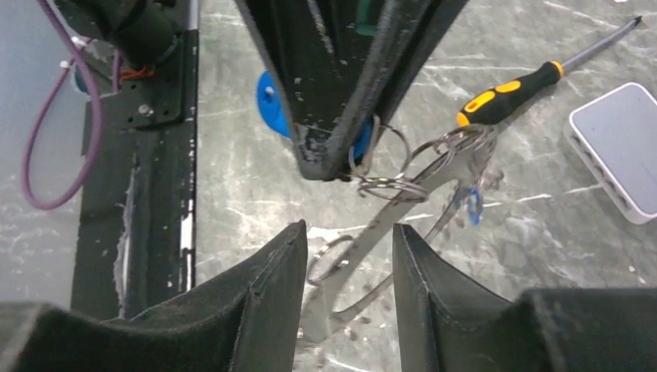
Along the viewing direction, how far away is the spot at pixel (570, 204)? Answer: Approx. 34.2 cm
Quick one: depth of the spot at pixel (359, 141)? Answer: Approx. 12.9 cm
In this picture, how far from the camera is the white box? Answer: Approx. 32.0 cm
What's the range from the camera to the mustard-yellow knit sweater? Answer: Not visible
